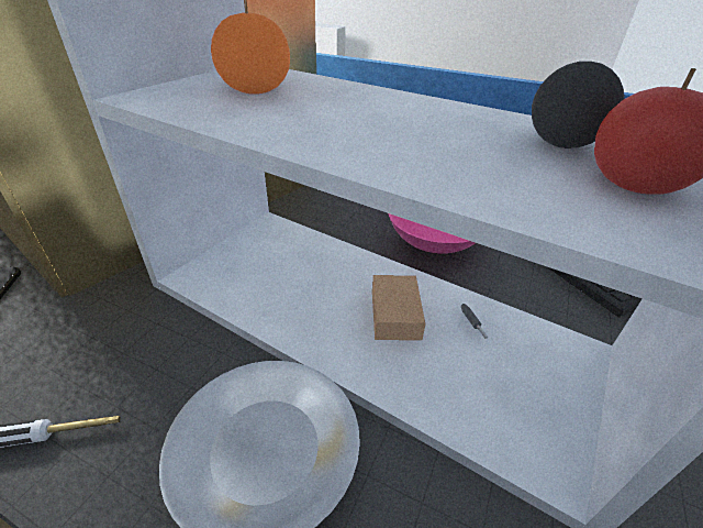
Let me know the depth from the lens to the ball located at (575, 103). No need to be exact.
Close to 257mm.
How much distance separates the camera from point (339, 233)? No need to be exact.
Somewhere near 604mm.
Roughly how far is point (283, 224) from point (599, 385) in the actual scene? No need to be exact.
Best guess: 434mm.
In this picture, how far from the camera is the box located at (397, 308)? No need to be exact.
I'd estimate 422mm.
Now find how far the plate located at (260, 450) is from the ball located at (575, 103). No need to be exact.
Roughly 349mm in a straight line.
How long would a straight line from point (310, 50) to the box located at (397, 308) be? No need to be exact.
Roughly 428mm.
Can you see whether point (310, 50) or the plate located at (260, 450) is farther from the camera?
The more distant is point (310, 50).
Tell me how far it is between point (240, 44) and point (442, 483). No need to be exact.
Approximately 397mm.
